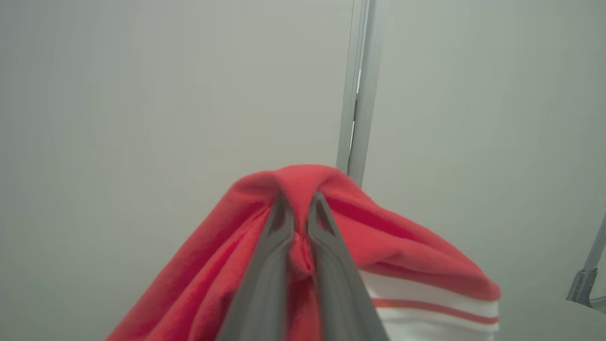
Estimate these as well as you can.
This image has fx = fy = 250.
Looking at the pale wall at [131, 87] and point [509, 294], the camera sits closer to the pale wall at [131, 87].
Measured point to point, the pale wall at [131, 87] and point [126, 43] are 7.4cm apart.
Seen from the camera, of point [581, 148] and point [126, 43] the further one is point [581, 148].
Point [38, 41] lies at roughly 41.5cm from the camera.
